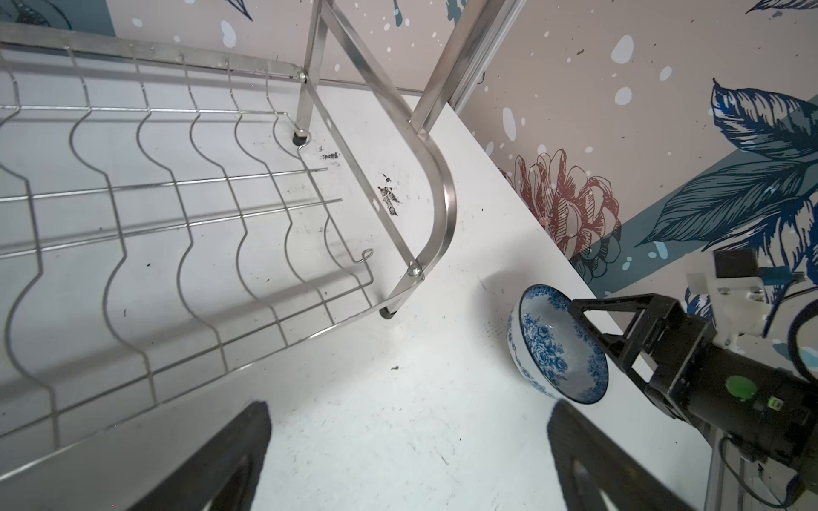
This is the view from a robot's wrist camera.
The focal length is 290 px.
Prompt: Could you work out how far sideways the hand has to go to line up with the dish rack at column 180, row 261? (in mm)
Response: left 181 millimeters

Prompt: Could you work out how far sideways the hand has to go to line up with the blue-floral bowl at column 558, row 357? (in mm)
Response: right 183 millimeters

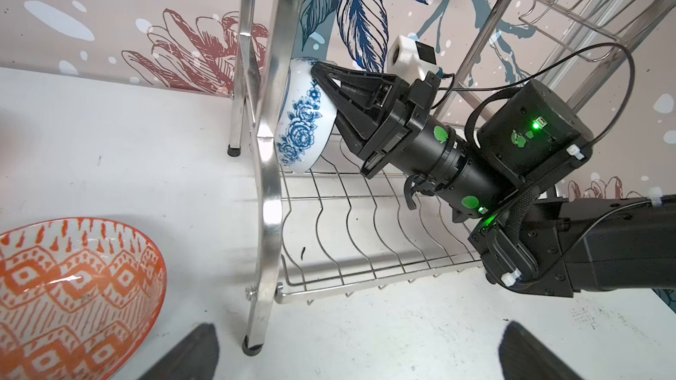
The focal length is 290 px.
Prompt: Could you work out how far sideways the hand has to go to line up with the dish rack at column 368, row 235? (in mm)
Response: right 19 millimeters

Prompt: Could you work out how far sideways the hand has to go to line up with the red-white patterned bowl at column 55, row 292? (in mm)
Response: left 213 millimeters

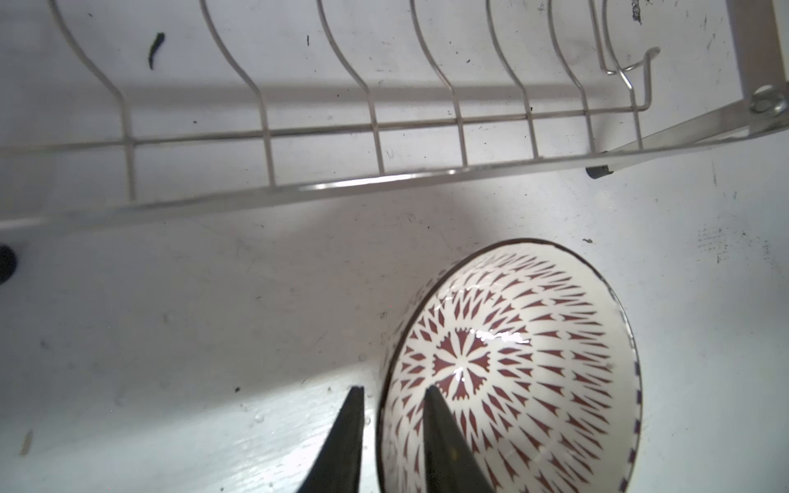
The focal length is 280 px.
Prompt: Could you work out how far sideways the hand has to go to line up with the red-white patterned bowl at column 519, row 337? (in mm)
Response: right 67 millimeters

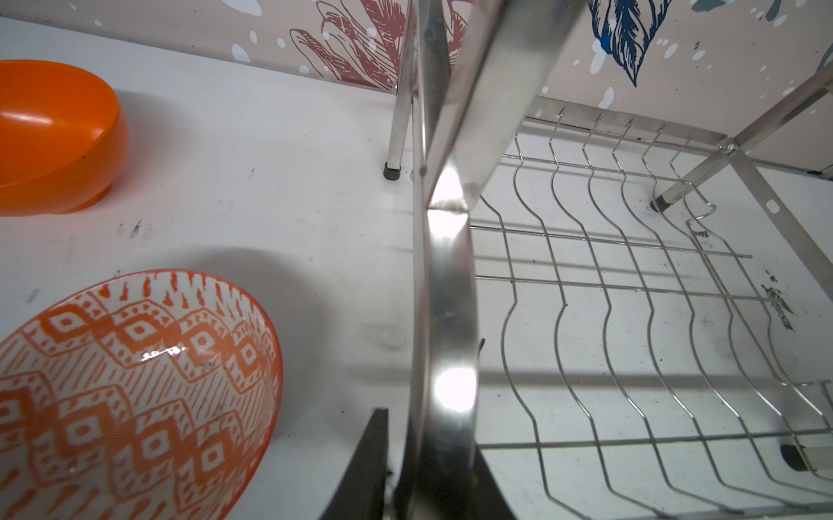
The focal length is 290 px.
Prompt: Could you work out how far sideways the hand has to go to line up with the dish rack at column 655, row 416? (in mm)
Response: right 176 millimeters

